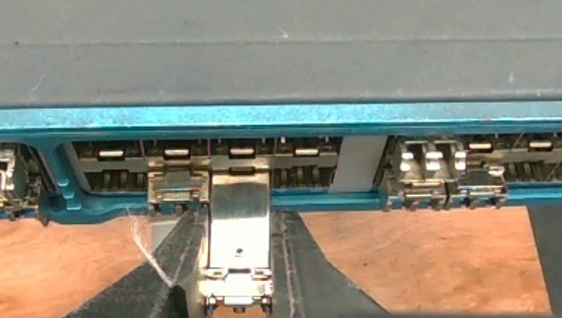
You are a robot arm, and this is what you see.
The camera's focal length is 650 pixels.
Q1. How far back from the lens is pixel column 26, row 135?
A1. around 0.125 meters

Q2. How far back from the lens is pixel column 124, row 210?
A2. around 0.157 meters

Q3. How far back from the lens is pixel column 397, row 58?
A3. around 0.137 meters

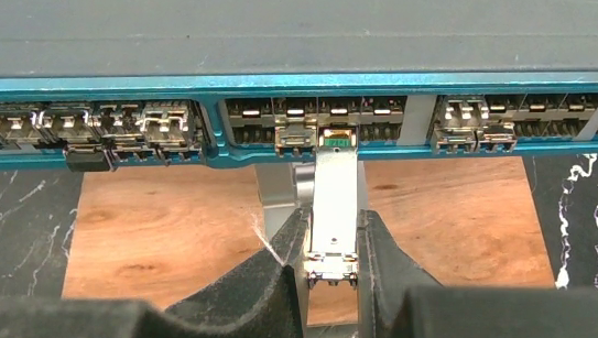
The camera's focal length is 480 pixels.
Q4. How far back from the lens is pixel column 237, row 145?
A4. around 0.172 meters

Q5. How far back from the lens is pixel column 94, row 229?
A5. around 0.459 meters

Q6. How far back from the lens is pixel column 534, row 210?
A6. around 0.452 meters

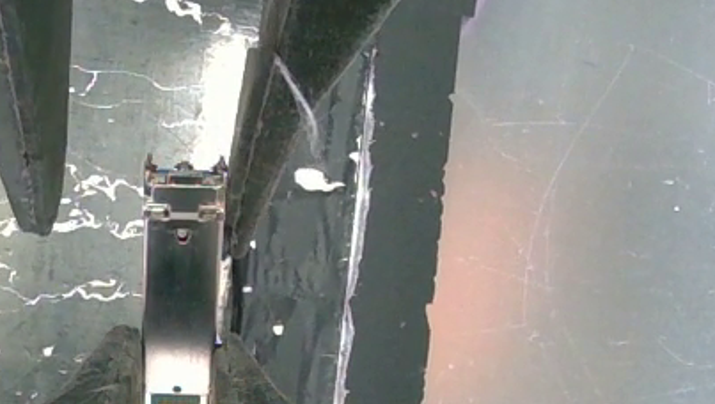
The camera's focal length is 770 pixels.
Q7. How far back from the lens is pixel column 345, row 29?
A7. around 0.104 meters

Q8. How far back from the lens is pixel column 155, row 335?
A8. around 0.136 meters

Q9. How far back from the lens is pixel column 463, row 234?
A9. around 0.497 meters

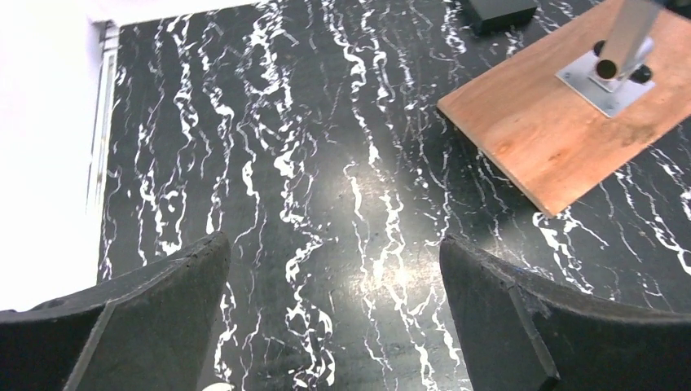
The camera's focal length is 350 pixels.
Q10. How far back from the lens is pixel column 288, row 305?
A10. around 0.418 meters

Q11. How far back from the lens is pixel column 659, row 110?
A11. around 0.490 meters

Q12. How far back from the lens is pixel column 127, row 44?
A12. around 0.605 meters

